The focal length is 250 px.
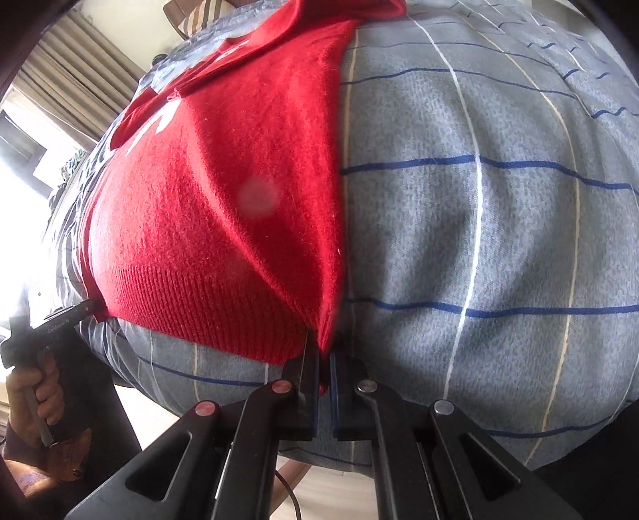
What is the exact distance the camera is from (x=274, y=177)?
0.096 m

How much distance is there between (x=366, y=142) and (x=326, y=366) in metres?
0.090

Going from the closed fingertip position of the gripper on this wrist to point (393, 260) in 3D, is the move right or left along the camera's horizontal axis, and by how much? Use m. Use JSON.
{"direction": "right", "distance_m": 0.023}

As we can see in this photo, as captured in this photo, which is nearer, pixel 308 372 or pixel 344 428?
pixel 344 428

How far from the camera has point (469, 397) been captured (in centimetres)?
7.3

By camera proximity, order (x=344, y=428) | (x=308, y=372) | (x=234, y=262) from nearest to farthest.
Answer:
(x=344, y=428), (x=308, y=372), (x=234, y=262)

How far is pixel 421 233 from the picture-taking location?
0.075 m

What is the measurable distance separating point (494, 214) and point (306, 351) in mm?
85

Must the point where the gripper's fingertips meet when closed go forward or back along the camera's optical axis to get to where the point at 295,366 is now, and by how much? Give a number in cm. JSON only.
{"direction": "back", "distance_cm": 3.9}

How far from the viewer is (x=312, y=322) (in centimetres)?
10.3

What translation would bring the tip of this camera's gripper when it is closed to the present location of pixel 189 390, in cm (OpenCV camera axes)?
(-8.7, 3.8, 0.1)

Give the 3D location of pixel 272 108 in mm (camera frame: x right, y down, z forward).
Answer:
(-24, -80, 98)

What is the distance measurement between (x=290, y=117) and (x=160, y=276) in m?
0.105

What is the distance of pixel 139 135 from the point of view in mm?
173

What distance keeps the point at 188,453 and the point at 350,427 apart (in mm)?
48

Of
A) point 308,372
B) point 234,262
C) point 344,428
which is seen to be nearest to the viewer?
point 344,428

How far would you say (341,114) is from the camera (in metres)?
0.085

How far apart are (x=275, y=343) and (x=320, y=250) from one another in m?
0.049

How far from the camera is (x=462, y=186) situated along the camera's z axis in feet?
0.221

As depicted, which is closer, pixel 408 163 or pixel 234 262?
pixel 408 163

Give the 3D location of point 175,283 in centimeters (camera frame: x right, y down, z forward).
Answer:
(-7.6, 0.4, 11.2)

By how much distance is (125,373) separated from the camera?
164 mm

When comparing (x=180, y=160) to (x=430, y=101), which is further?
(x=180, y=160)

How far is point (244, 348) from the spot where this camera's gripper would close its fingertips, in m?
0.043

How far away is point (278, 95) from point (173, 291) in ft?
0.376

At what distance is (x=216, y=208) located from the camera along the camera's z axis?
0.333ft

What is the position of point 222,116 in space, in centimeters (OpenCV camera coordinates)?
(-5.4, -8.6, 10.6)
